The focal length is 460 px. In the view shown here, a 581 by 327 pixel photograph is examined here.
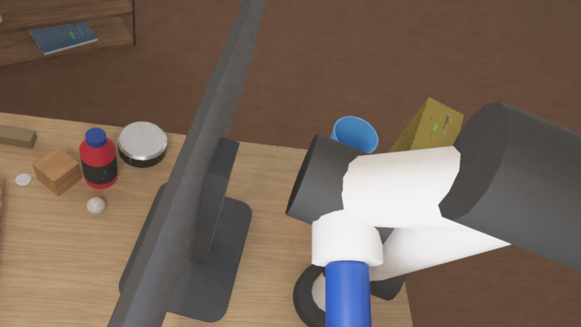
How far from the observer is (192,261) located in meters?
0.738

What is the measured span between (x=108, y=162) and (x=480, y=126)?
0.594 m

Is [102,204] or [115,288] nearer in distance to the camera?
[115,288]

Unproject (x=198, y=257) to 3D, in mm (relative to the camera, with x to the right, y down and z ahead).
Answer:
(-144, 147, 721)

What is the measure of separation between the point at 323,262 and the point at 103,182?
489 millimetres

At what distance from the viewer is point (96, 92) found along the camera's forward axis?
1709 millimetres

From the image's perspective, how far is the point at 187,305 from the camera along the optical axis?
0.703 m

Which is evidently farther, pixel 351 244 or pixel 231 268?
pixel 231 268

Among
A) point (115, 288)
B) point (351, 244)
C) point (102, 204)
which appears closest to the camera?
point (351, 244)

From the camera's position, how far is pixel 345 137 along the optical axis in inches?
36.16

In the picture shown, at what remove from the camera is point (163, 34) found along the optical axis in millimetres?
1964

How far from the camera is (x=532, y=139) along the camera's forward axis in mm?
273

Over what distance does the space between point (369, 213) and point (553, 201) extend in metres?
0.151

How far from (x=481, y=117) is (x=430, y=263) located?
17.6cm

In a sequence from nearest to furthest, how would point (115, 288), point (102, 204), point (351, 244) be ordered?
point (351, 244) → point (115, 288) → point (102, 204)

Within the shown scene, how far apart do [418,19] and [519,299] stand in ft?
5.074

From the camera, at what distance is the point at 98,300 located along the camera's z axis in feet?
2.244

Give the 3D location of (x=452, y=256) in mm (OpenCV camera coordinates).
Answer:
(140, 80, 396)

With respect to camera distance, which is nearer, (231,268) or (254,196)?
(231,268)

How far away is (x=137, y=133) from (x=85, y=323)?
1.072 ft

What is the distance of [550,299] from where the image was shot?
1715 mm

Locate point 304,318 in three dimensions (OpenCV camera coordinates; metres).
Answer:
(0.022, 0.246, 0.730)

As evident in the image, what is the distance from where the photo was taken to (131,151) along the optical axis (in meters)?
0.799
